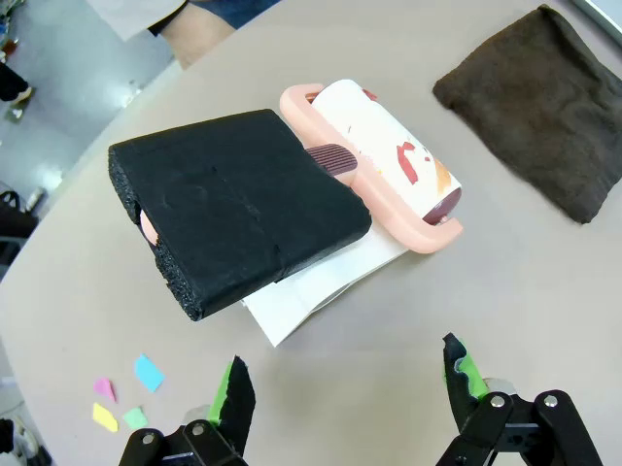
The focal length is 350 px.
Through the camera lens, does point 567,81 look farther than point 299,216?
Yes

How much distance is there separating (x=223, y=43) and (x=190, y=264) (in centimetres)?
28.0

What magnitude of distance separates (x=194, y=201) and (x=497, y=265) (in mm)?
202

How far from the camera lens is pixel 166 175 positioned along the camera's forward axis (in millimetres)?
116

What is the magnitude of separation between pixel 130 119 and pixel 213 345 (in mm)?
226

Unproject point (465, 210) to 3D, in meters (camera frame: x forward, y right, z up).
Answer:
(0.232, 0.109, 0.020)

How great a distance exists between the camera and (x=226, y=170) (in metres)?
0.13

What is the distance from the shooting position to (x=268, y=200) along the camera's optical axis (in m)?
0.13

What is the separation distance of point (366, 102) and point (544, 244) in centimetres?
16.1

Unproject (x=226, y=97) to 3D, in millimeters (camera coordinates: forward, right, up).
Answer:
(283, -72, 122)

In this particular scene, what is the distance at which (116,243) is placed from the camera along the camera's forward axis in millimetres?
279

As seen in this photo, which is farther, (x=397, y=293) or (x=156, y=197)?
(x=397, y=293)

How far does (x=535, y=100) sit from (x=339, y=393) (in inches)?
10.43

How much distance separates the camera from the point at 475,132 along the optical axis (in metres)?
0.24

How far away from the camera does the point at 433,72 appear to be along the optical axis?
0.836ft

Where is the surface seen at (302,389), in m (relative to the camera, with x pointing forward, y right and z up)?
(0.231, -0.005, -0.106)

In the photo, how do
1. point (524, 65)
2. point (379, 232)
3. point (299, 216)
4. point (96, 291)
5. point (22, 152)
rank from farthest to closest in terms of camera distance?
point (22, 152)
point (96, 291)
point (524, 65)
point (379, 232)
point (299, 216)

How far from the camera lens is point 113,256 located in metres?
0.28

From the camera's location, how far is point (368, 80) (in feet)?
0.86

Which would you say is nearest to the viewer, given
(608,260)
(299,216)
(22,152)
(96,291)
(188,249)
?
(188,249)

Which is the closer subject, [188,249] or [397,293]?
[188,249]

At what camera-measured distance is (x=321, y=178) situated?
5.81 inches

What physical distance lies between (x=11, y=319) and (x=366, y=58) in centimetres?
46.2
